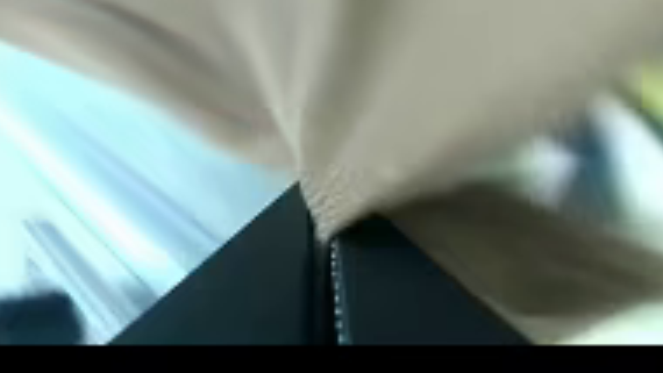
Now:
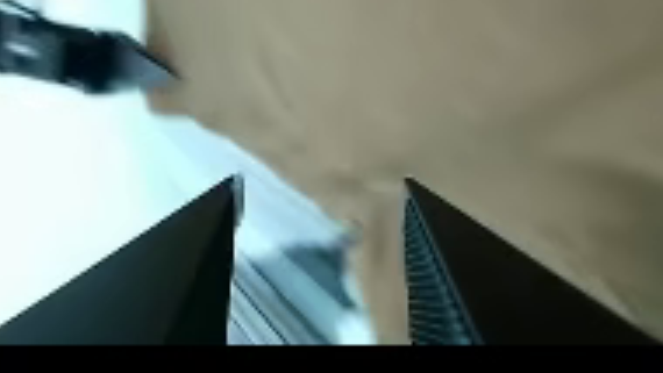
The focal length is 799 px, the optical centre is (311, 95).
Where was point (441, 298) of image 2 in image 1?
on the gripper
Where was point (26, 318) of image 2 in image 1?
on the gripper
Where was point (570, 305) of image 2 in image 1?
on the gripper
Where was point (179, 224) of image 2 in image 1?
on the gripper
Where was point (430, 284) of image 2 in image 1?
on the gripper
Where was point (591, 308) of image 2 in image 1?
on the gripper
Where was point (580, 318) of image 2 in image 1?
on the gripper
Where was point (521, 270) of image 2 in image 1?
on the gripper
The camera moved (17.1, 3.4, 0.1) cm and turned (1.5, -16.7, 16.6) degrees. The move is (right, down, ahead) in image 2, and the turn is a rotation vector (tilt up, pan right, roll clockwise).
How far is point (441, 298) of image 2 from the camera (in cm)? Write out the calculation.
In image 1: it moves with the camera, so can't triangulate
Depth by eye ≈ 15.9 cm
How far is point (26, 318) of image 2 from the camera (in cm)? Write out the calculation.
In image 1: it moves with the camera, so can't triangulate
Depth by eye ≈ 12.7 cm
